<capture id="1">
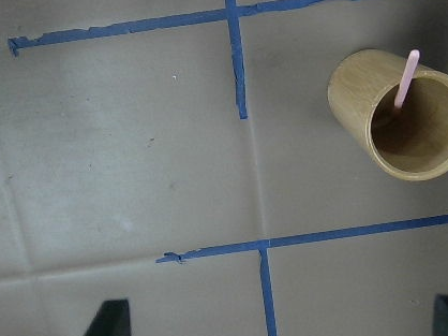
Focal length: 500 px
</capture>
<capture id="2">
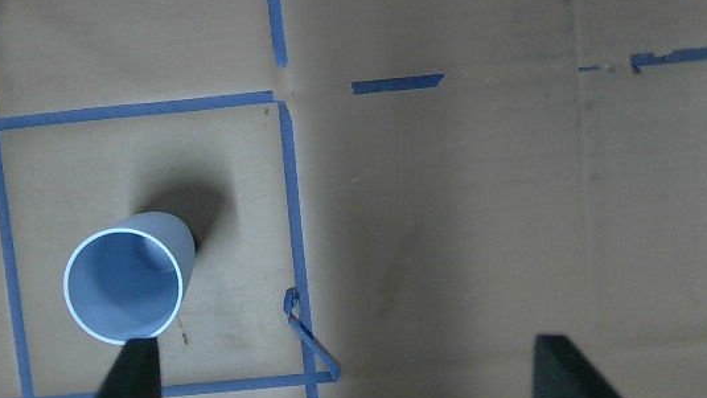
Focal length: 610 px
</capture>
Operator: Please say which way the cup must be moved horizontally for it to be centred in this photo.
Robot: right
